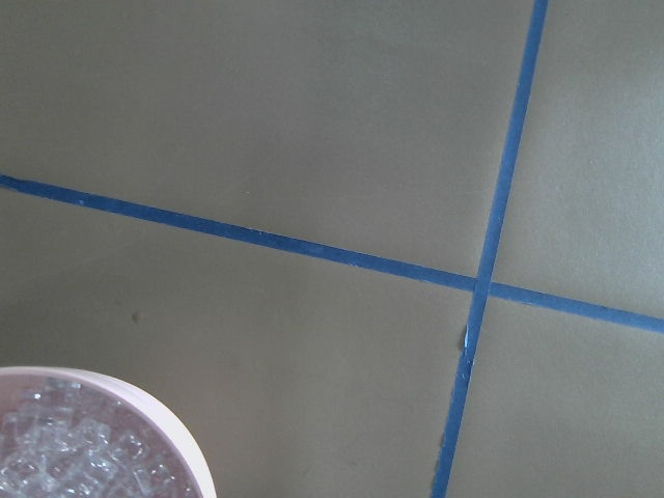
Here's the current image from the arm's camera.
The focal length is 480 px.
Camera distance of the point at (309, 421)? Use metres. Around 0.336 metres
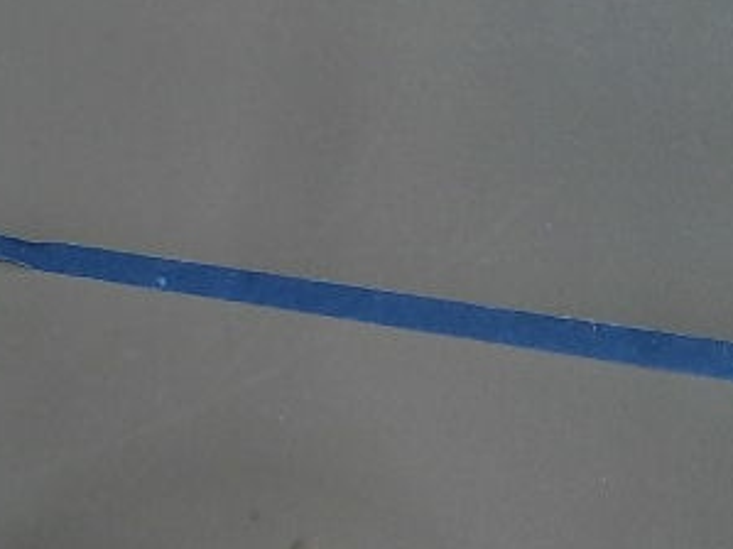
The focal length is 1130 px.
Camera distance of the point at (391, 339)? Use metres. Around 0.333 metres
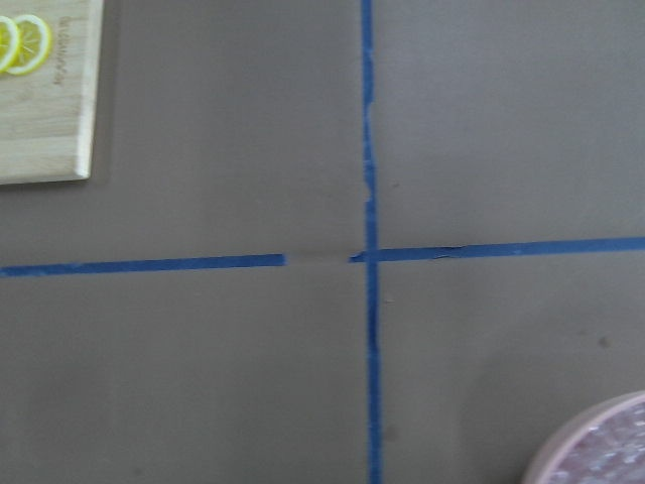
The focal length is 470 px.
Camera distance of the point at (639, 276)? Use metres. Around 0.349 metres
